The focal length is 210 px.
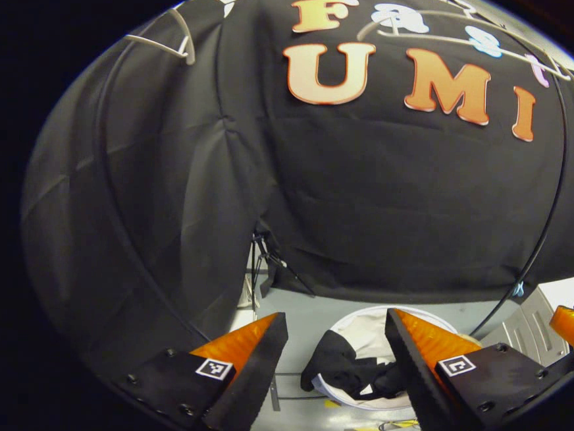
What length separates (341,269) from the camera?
1018 mm

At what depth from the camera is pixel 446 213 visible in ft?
2.149

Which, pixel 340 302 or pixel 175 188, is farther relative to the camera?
pixel 340 302

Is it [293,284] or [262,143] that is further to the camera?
[293,284]

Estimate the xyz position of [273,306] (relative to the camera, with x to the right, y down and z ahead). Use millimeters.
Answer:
(-99, 579, 1103)

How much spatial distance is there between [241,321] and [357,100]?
124.1cm

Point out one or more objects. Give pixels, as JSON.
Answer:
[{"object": "single white laundry hamper", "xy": [366, 325]}]

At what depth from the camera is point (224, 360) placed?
0.083 metres

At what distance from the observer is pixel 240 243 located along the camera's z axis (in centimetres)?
94.1

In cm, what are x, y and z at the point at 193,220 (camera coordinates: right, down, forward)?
(-35.6, 1.8, 74.5)

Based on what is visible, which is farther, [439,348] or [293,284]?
[293,284]

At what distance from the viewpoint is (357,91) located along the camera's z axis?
560 millimetres

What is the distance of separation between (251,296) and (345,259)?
1.847ft

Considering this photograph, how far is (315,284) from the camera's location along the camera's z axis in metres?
1.134

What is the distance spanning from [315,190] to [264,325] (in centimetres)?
74.8

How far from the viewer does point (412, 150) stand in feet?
1.983

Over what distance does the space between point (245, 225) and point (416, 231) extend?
748 millimetres

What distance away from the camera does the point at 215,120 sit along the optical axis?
723 millimetres
